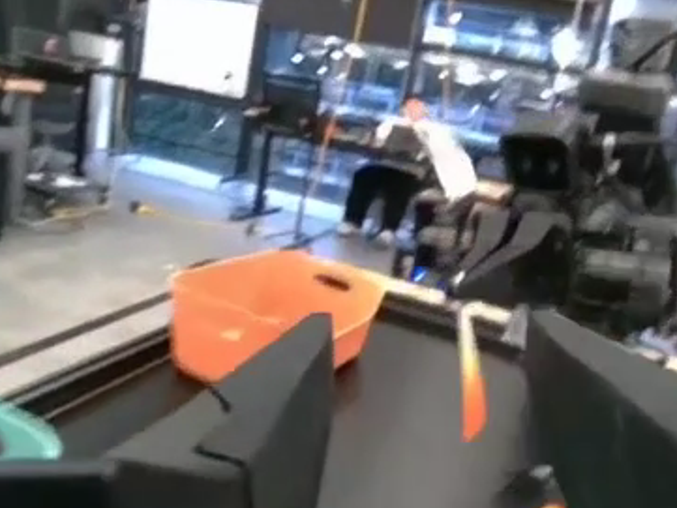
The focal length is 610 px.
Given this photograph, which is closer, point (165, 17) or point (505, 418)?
point (505, 418)

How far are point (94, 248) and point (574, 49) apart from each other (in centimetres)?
319.8

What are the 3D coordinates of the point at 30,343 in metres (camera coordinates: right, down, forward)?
(-1.106, 0.324, 2.265)

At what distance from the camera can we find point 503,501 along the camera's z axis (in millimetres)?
444

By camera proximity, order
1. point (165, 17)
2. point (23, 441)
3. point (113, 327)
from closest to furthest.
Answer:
point (23, 441) → point (113, 327) → point (165, 17)

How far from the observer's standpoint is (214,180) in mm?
4721

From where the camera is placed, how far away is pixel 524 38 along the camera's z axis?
12.957 ft

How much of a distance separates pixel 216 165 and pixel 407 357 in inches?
166.01

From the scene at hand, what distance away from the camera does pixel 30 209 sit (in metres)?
3.655

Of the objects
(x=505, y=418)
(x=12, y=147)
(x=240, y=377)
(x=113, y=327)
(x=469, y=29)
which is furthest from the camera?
(x=469, y=29)

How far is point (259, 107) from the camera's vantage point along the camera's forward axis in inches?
166.51

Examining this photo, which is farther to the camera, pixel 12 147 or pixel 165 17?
pixel 165 17

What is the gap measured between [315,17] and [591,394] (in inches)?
181.27

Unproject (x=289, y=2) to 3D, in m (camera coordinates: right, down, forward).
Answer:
(-0.349, -1.830, 4.387)

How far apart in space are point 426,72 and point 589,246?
403.8cm

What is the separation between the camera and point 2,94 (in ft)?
10.911

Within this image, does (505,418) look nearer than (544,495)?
No

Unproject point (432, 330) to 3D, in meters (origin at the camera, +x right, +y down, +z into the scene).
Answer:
(0.119, 0.096, 0.763)

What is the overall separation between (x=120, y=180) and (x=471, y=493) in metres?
4.737

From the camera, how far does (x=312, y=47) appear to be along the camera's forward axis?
170.91 inches

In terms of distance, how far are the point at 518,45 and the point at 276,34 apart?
1.747 metres

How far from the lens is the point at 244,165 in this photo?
4.618 metres

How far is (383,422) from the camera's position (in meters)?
0.525
